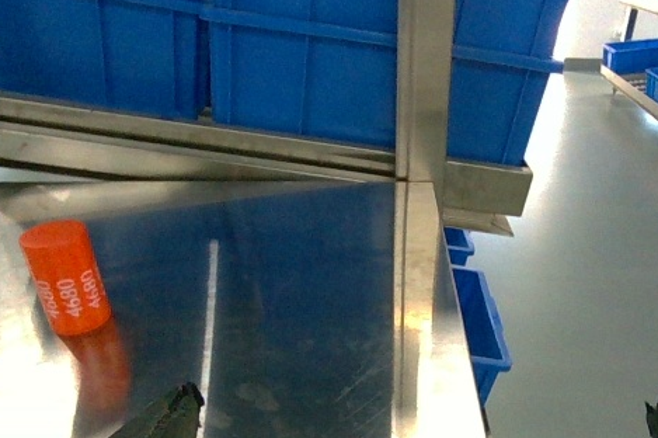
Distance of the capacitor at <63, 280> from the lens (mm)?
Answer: 430 millimeters
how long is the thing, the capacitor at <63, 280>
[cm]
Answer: 9 centimeters
